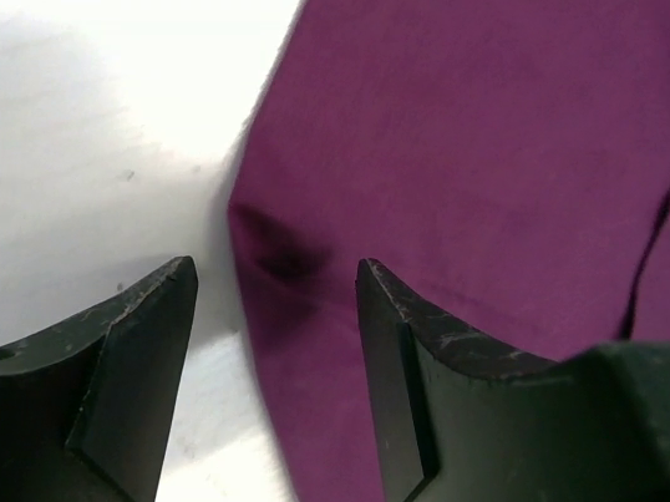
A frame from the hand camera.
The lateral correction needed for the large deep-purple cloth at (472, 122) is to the right.
